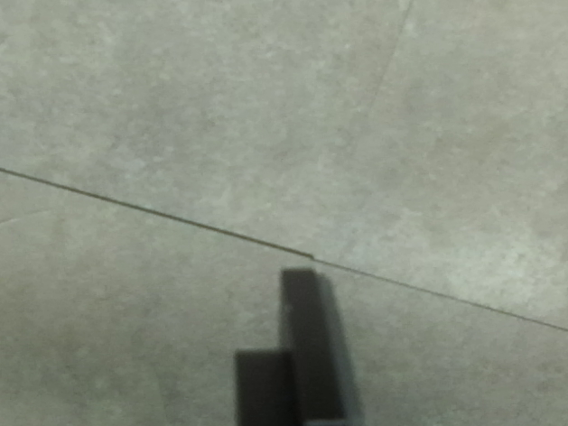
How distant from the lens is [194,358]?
289mm

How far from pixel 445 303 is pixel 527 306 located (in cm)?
2.5

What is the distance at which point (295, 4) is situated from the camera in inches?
9.91

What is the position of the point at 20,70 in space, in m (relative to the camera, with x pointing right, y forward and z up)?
(-0.068, 0.251, 0.036)

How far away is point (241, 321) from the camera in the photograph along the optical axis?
0.285 m

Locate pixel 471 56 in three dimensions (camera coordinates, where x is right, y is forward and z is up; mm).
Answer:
(49, 261, 41)

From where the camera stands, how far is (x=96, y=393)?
0.290 m

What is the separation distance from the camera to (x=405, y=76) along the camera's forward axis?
0.262m

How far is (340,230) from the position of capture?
0.277 m

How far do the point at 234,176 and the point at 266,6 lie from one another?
0.152ft

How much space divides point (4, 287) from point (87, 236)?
0.094 feet

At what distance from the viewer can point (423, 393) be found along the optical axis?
0.988 feet

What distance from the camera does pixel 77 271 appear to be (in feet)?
0.900

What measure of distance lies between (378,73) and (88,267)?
0.097m

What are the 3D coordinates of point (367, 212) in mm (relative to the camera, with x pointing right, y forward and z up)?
(23, 276, 0)

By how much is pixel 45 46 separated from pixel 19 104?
0.017 m

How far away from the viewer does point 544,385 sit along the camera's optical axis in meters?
0.304

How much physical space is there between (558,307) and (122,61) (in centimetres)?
14.7
